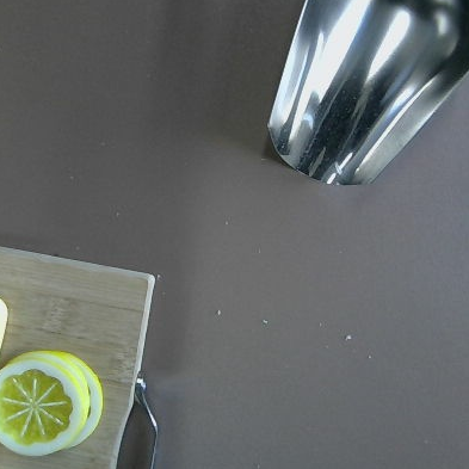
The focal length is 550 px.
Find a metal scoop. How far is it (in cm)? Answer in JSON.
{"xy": [396, 23], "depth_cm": 30.7}
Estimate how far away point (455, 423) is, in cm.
34.1
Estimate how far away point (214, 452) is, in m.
0.346
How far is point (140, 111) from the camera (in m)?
0.339
